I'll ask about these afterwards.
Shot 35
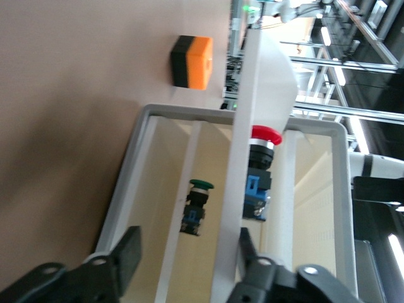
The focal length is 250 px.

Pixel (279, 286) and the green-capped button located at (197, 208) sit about 24.9 cm from each other.
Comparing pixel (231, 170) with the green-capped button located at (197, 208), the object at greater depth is the green-capped button located at (197, 208).
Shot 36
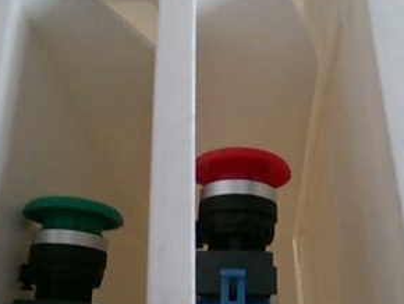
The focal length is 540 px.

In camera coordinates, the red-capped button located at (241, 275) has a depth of 17.8 cm.
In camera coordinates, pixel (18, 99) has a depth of 19.9 cm.
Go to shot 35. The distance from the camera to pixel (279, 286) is 10.4 cm.
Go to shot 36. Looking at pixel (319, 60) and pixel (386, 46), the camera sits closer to pixel (386, 46).
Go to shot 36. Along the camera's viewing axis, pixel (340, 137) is 23.1 cm out.
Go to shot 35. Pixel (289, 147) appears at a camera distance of 33.0 cm.
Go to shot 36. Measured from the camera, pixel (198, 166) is 19.7 cm away.
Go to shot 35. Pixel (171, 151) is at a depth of 38.7 cm.
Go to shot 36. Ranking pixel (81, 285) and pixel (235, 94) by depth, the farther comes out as pixel (235, 94).
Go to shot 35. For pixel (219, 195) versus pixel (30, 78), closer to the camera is pixel (30, 78).
